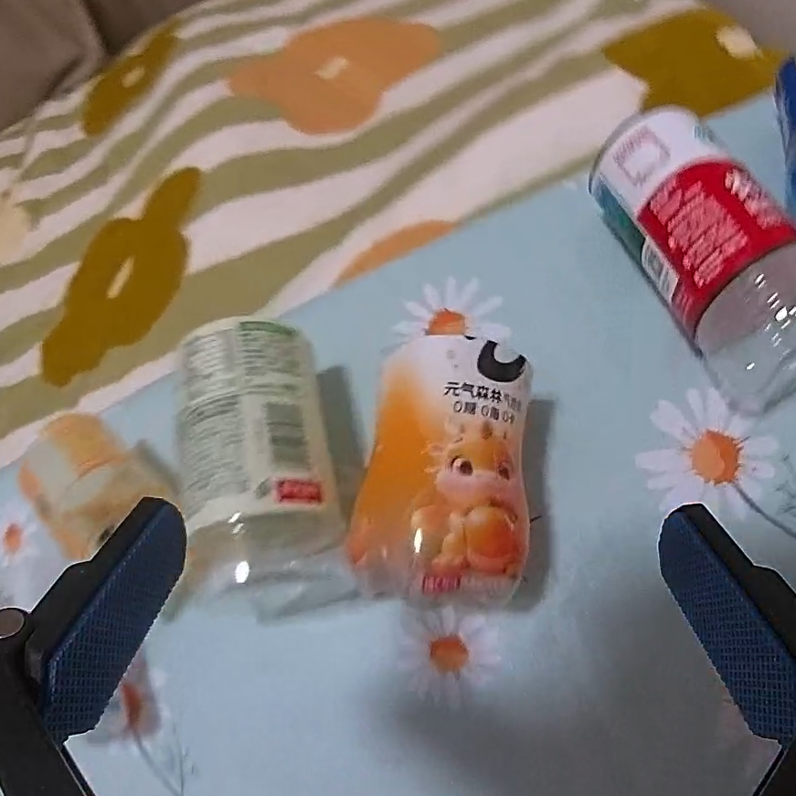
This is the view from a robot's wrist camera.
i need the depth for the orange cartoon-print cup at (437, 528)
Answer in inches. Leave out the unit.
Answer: 6.3
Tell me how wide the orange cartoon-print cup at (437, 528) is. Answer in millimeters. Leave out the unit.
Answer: 50
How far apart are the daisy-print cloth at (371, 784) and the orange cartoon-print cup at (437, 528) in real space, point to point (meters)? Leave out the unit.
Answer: 0.120
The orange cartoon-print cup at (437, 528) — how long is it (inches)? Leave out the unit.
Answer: 3.4
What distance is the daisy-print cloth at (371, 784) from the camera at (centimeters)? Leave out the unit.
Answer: 16.9
